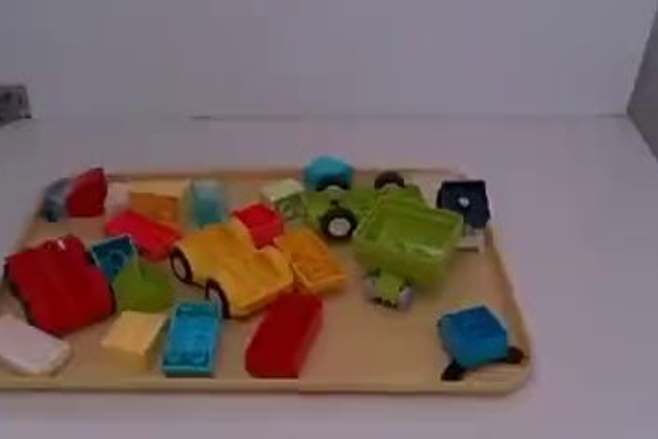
If the arm reached for the image centre instead of the red car, which way would it be off from the red car, right or left? -> Right
Which side of the image, right or left, is farther from the red car? -> Right
